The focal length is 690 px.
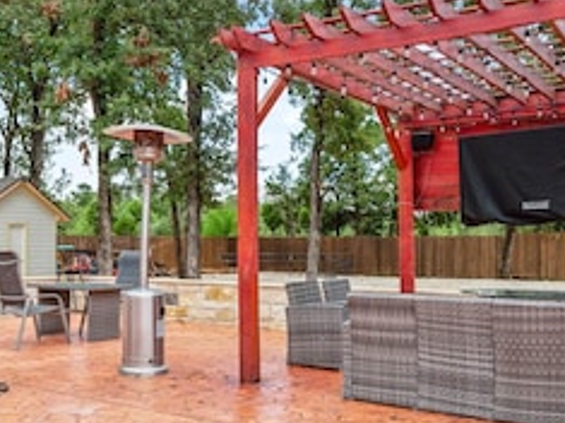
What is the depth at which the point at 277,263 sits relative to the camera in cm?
2545

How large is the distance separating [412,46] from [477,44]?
1.44ft

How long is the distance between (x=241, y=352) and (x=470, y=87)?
2957 mm

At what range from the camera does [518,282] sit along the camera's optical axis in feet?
69.9

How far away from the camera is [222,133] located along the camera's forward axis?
69.1 feet

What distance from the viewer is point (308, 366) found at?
6311mm

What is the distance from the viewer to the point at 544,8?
414 centimetres

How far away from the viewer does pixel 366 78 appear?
230 inches

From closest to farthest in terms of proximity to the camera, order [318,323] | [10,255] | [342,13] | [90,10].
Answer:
[342,13] → [318,323] → [10,255] → [90,10]

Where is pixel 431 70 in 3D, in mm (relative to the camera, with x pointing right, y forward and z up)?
(1123, 5493, 1077)

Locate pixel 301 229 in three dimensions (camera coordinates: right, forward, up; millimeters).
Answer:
(656, 27432, -732)

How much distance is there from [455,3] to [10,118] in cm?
2114

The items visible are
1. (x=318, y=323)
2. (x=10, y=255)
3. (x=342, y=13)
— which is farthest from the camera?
(x=10, y=255)

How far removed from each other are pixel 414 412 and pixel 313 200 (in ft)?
42.2

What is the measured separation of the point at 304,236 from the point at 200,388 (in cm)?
2083

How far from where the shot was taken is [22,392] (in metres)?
5.13

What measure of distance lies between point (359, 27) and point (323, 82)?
3.57 feet

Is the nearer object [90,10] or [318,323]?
[318,323]

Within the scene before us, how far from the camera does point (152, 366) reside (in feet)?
19.3

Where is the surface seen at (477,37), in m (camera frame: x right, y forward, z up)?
(1.20, 4.51, 1.09)

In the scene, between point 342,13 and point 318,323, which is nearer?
point 342,13

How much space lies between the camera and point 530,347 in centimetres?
427
